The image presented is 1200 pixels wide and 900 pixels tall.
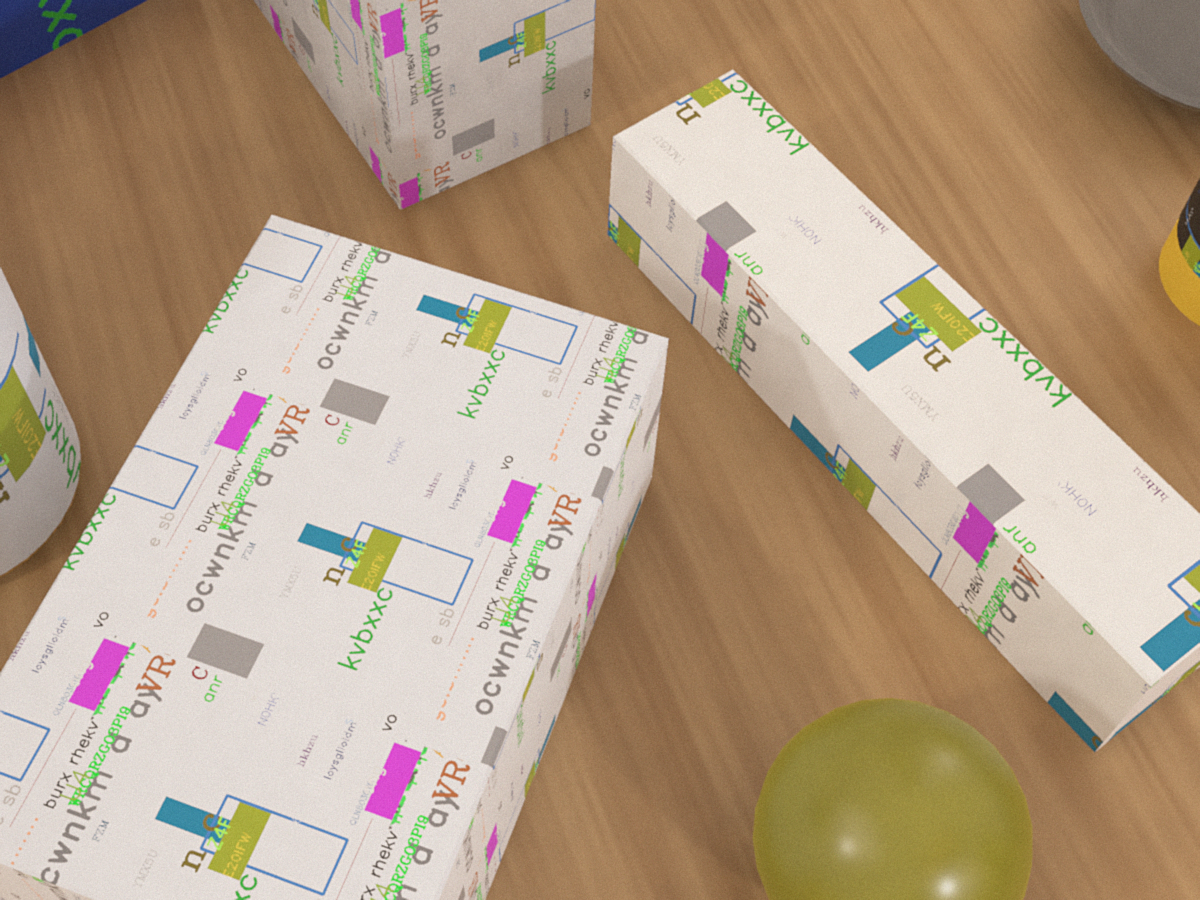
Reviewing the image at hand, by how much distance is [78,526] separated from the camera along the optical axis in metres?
0.398

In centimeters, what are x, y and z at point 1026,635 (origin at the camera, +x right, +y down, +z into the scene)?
(9.8, 4.3, 37.4)

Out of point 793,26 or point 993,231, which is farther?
point 793,26

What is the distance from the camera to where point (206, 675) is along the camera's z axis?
0.312 metres

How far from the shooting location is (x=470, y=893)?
1.080 ft

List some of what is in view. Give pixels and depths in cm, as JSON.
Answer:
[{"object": "box", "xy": [917, 403], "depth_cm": 37.5}]

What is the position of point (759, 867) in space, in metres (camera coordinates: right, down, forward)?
(0.033, 0.085, 0.333)

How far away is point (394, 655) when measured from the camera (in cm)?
31.5

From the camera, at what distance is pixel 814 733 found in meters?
0.331

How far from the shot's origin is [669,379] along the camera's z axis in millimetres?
426

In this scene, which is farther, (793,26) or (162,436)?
(793,26)

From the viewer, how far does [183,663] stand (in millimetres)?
313

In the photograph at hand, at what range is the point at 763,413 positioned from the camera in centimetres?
42.1

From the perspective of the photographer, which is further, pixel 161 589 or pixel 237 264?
pixel 237 264

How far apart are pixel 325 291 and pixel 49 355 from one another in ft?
0.346

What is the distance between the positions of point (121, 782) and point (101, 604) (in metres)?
0.037

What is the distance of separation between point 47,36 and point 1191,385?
1.099ft

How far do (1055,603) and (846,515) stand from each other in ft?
0.216
